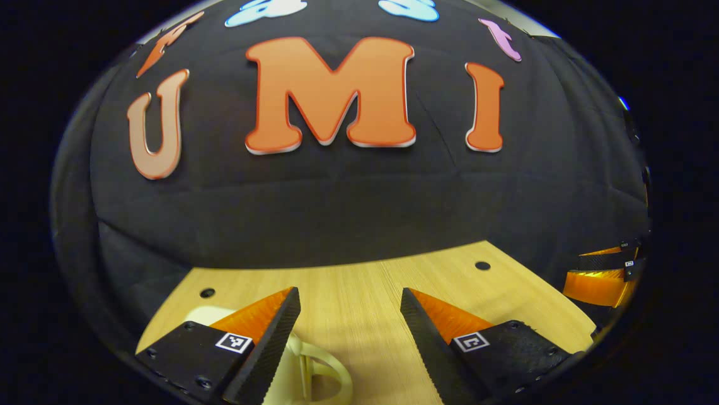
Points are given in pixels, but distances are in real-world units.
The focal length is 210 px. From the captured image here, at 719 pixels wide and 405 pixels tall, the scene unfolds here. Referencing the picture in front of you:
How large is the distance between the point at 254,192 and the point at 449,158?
48.2 centimetres

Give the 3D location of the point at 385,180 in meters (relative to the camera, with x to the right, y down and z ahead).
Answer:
(0.059, -0.058, 0.452)

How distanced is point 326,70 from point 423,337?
46.4 centimetres

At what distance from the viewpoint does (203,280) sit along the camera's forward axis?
48.6cm

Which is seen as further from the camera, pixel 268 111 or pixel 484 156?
pixel 484 156

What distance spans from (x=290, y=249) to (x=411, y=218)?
34.0 cm

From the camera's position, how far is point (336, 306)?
42.7 centimetres

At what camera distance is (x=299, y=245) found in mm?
509

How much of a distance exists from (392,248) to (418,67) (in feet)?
1.733

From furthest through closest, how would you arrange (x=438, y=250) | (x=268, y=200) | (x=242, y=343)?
(x=438, y=250) > (x=268, y=200) > (x=242, y=343)

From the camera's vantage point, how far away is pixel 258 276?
1.787 ft

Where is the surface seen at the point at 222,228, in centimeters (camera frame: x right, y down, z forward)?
(-36.9, 7.7, 44.8)

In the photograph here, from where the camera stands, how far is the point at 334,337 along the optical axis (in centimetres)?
32.8

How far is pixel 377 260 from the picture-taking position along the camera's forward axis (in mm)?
570

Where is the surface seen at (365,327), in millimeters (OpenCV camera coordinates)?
(17, 301, 353)

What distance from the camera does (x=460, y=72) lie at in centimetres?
33.2

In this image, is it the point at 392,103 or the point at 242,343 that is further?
the point at 392,103

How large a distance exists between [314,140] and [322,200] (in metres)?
0.154

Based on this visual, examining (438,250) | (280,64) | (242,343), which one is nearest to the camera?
(242,343)

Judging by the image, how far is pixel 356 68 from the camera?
31.4 cm

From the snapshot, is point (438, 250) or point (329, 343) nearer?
point (329, 343)

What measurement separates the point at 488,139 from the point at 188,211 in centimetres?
83.7

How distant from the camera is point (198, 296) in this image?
1.337 feet
